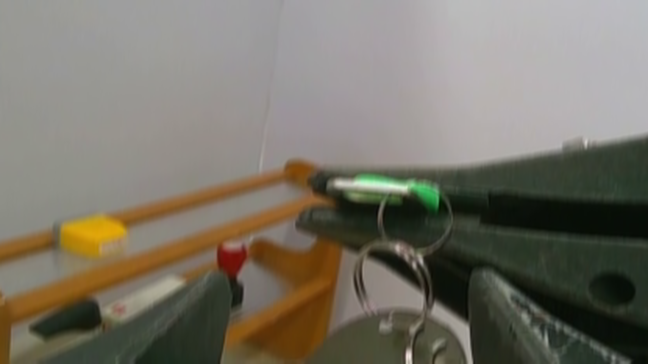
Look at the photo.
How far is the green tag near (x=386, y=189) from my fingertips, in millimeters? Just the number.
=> 25
